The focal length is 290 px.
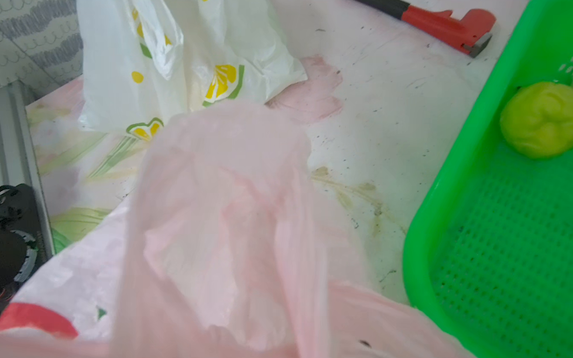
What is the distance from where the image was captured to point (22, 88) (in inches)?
18.86

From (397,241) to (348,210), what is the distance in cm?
5.9

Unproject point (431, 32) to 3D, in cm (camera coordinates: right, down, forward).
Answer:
(19.8, -18.6, 40.9)

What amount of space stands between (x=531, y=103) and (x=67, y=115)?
58.7 cm

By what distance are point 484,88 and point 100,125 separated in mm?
408

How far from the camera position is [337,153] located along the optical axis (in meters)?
0.35

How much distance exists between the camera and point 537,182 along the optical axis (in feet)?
1.00

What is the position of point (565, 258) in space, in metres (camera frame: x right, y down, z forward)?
(0.264, 0.072, 0.272)

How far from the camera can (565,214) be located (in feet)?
0.95

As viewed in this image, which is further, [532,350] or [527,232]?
[527,232]

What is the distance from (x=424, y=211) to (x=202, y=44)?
10.70 inches

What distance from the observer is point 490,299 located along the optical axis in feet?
0.88

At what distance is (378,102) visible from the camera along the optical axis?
0.38 metres

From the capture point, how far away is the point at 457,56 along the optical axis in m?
0.39

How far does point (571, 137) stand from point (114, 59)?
43.7 cm

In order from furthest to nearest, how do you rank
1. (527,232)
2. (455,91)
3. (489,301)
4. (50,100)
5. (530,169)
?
(50,100) → (455,91) → (530,169) → (527,232) → (489,301)

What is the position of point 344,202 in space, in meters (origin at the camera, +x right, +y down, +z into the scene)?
(0.066, 0.026, 0.326)

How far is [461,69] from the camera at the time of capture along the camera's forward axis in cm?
38.5

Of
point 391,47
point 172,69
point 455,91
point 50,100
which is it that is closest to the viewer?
point 172,69

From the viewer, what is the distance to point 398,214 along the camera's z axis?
314 mm

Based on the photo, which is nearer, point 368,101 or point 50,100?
point 368,101

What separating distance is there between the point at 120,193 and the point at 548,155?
479mm

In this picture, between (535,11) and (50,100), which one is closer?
(535,11)
